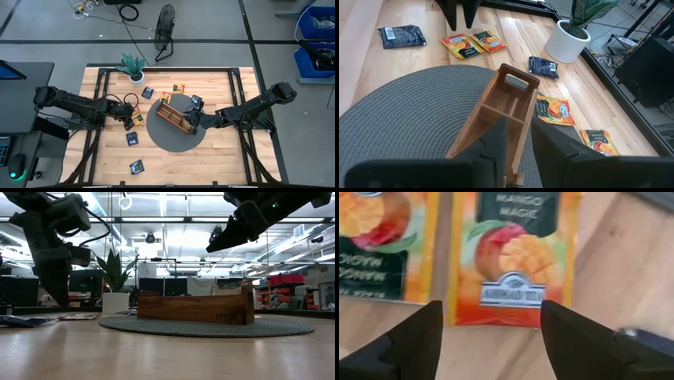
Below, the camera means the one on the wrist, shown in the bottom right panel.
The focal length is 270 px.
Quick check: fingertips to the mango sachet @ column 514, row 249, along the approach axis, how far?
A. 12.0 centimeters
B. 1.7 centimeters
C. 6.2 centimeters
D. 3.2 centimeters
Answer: D. 3.2 centimeters
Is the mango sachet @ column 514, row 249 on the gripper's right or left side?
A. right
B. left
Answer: A. right
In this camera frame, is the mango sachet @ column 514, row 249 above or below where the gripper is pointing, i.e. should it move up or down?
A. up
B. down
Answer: A. up
